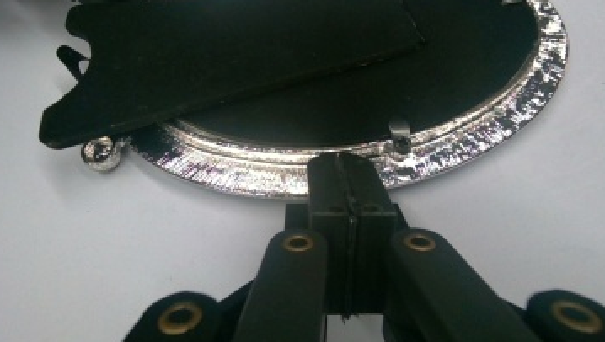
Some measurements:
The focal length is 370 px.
> How much distance separates the camera from the point at <423, 63>, in mm?
120 millimeters
> Along the viewing direction, how far away is the point at <393, 93>, in mm?
112 millimeters
> How far is it from the point at <464, 182> over to the point at <204, 280>, in mm?
83 millimeters
